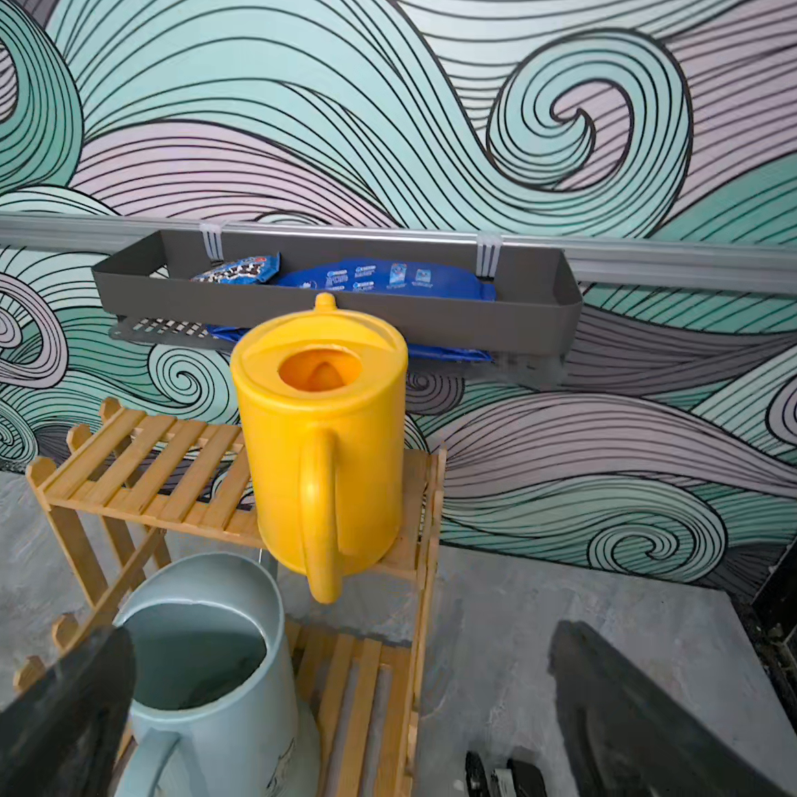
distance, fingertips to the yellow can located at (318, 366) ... 6.8 in
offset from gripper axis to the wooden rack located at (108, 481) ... 6.8 in to the left / 5.1 in down
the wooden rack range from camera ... 13.8 in
